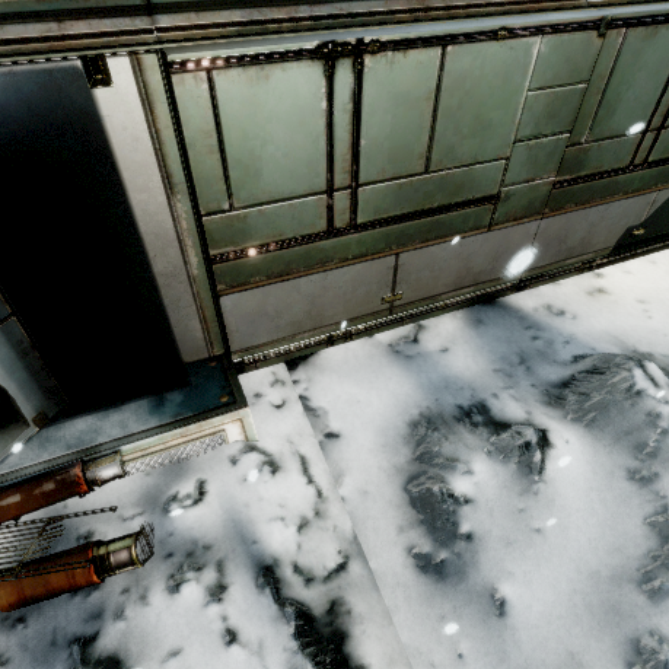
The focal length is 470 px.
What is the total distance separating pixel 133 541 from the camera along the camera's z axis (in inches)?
131

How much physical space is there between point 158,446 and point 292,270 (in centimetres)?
199

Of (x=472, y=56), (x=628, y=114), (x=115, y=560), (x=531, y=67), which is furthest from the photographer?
(x=628, y=114)

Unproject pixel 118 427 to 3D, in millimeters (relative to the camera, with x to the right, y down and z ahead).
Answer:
(-1932, 846, 4156)

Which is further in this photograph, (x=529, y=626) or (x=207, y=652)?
(x=529, y=626)

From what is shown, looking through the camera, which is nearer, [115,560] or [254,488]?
[115,560]

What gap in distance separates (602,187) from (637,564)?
3922mm

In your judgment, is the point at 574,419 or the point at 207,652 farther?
the point at 574,419

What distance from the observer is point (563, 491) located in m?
3.87

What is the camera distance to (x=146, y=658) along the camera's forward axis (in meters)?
2.88

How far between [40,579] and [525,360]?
4.76 m

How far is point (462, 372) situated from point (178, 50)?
148 inches

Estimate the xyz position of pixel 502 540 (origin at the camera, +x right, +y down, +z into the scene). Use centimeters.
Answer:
(137, 169, 374)

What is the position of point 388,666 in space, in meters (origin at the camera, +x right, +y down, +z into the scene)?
(0.40, 2.50, 3.39)

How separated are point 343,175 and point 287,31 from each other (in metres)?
1.06

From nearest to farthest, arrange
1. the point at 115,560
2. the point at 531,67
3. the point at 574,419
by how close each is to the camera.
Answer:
1. the point at 115,560
2. the point at 531,67
3. the point at 574,419

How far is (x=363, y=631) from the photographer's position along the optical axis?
3.49m

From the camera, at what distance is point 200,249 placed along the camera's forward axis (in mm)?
4002

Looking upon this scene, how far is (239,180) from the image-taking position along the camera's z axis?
3.60 metres

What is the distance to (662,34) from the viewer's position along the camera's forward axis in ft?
14.1

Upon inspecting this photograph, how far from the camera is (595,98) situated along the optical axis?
4462mm

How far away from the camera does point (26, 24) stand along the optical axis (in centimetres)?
290

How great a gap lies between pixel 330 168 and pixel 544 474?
3117mm
